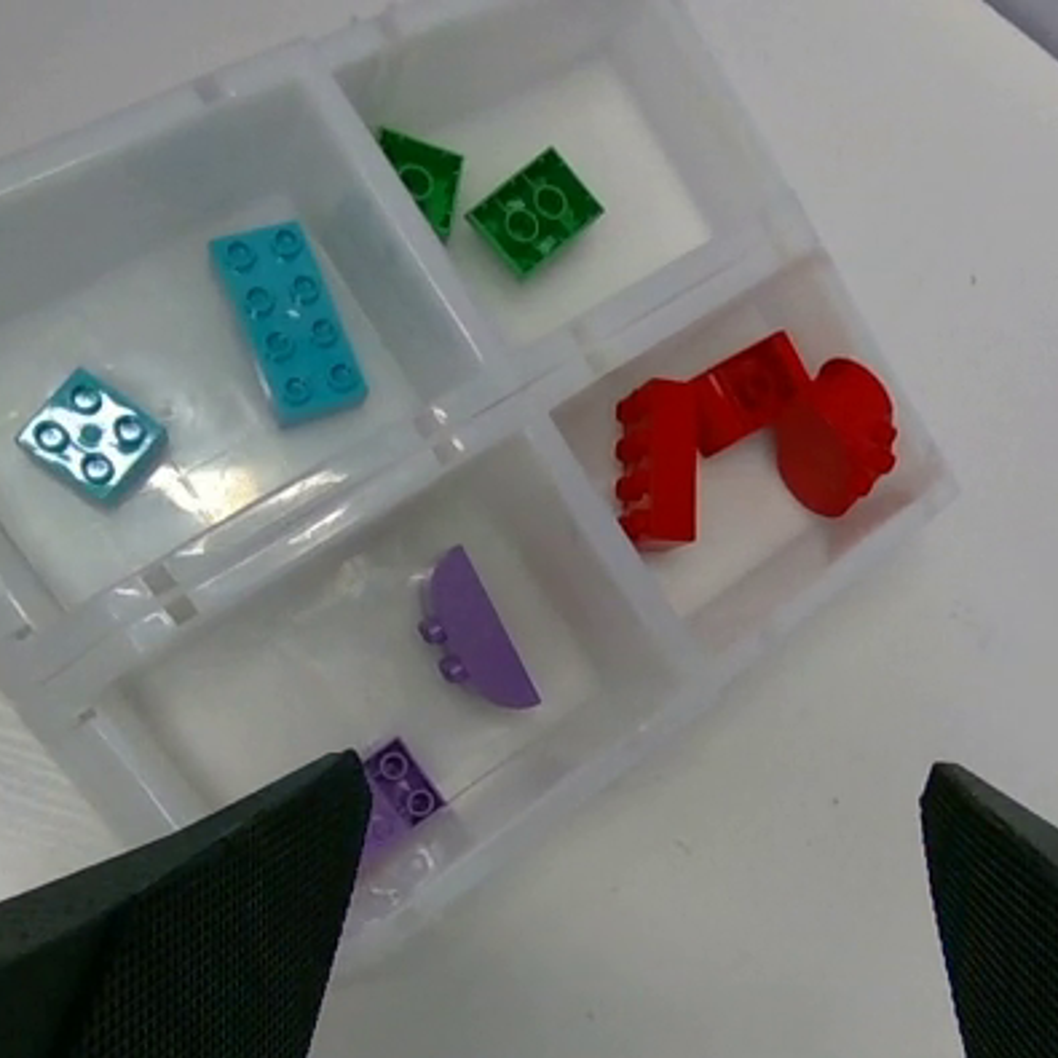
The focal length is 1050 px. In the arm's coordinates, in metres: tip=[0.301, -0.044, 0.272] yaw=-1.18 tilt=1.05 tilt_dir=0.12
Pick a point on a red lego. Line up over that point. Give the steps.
Red lego: at (837, 435)
Spot straight below the gripper: (365, 762)
Gap right in the image ≈ 0.169 m
Gap up in the image ≈ 0.134 m
Image right, in the arm's axes = (cos(yaw), sin(yaw)) = (cos(-1.18), sin(-1.18)) = (0.381, -0.925)
Image up, in the arm's axes = (-sin(yaw), cos(yaw)) = (0.925, 0.381)
Move = gap right × image right + gap up × image up = 0.169 × (0.381, -0.925) + 0.134 × (0.925, 0.381) = (0.188, -0.105) m
Target = tip + move = (0.301, -0.044) + (0.188, -0.105) = (0.489, -0.149) m
Distance to move = √(0.188² + (-0.105)²) = 0.215 m
Lined up already (within 0.02 m)? 0.215 ≥ 0.02, so no
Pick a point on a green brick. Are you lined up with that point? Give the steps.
Green brick: at (529, 220)
Spot straight below the gripper: (365, 762)
Gap right in the image ≈ 0.047 m
Gap up in the image ≈ 0.208 m
Image right, in the arm's axes = (cos(yaw), sin(yaw)) = (cos(-1.18), sin(-1.18)) = (0.381, -0.925)
Image up, in the arm's axes = (-sin(yaw), cos(yaw)) = (0.925, 0.381)
Move = gap right × image right + gap up × image up = 0.047 × (0.381, -0.925) + 0.208 × (0.925, 0.381) = (0.210, 0.036) m
Target = tip + move = (0.301, -0.044) + (0.210, 0.036) = (0.511, -0.008) m
Distance to move = √(0.210² + 0.036²) = 0.213 m
Lined up (within 0.02 m)? 0.213 ≥ 0.02, so no
